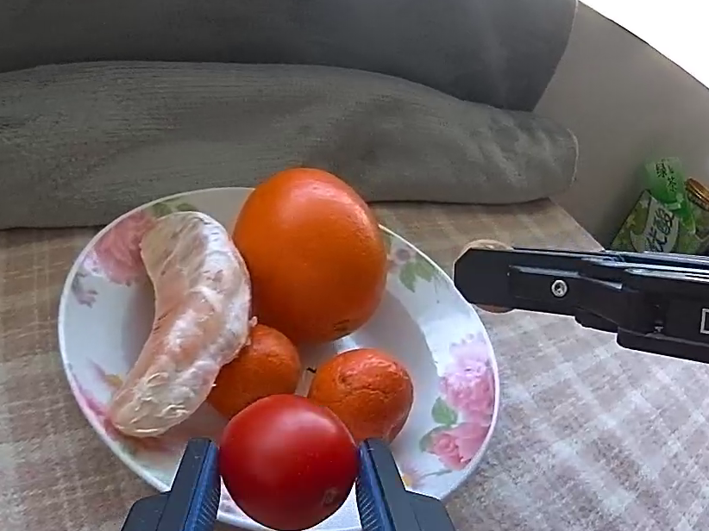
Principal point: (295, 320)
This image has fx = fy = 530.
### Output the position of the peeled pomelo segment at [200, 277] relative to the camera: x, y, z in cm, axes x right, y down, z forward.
(-2.9, -1.3, 17.5)

